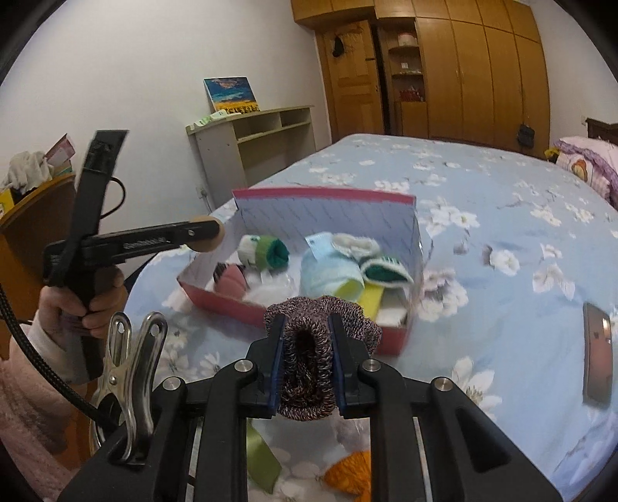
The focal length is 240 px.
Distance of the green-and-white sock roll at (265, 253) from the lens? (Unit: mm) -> 296mm
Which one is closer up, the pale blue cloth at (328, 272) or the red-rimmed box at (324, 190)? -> the pale blue cloth
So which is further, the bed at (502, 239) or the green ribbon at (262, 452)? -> the bed
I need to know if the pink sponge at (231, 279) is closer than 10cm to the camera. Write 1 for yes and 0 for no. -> 0
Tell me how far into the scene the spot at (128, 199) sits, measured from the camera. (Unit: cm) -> 107cm
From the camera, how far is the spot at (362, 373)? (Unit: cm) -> 7cm
